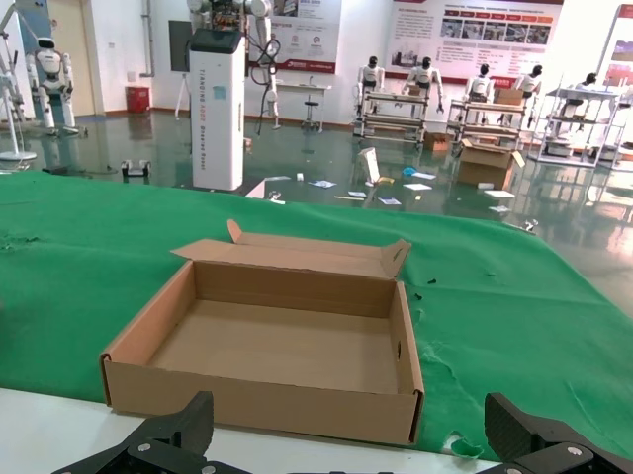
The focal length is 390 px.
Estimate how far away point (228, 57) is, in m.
2.24
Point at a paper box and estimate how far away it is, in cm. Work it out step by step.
Position in the image: (504, 96)
Opposite edges: (495, 97), (522, 97)
Span in pixels = 522 - 495 = 27 px
Real span ≈ 41.8 cm
Depth = focal length × real span / span in pixels = 390 × 41.8 / 27 = 603.8 cm
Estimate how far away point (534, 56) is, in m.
6.10
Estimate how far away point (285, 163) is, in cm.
466.9
